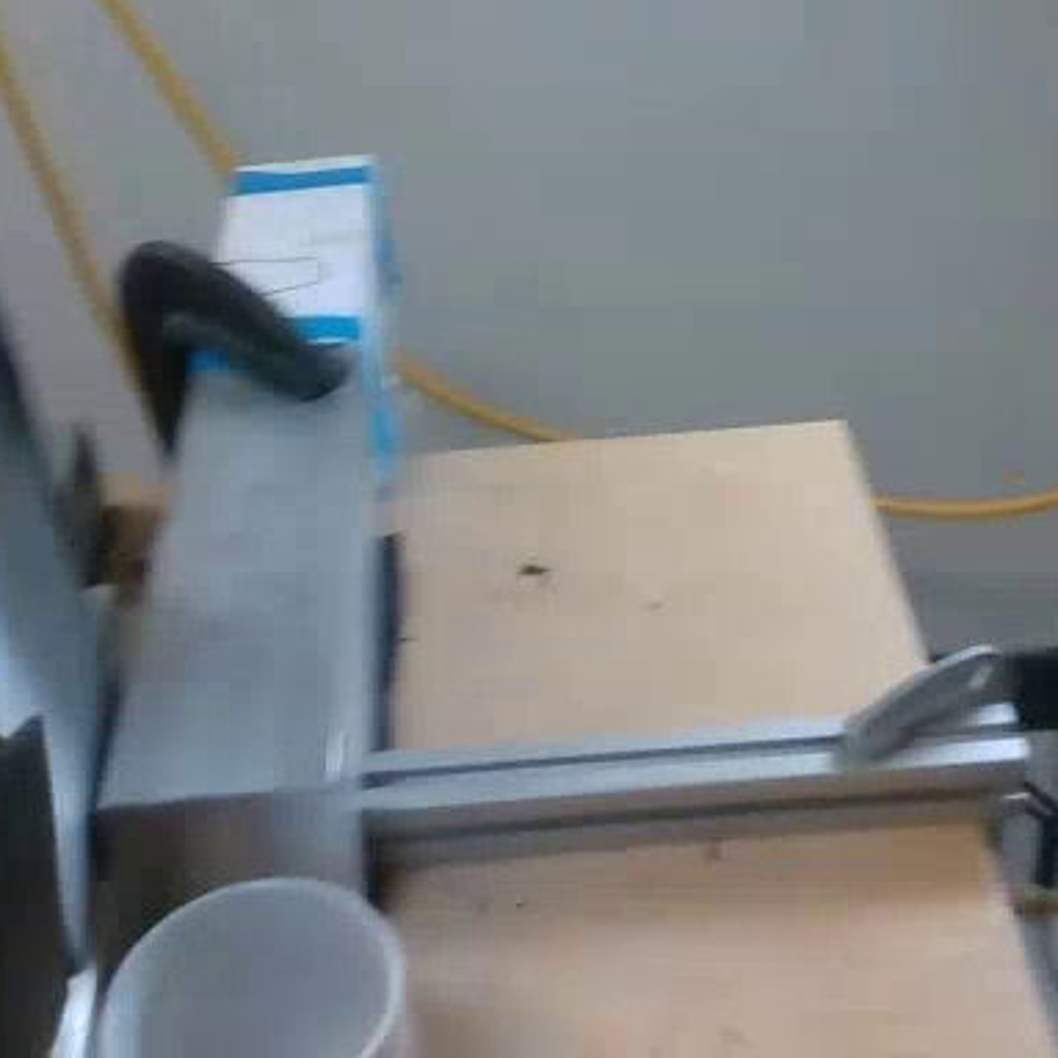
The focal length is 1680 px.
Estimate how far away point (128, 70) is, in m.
1.189
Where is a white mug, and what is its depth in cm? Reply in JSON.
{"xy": [252, 976], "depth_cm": 49.9}
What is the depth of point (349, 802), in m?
0.581
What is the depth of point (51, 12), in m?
1.166
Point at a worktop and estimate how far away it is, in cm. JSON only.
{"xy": [678, 559], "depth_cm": 76.0}
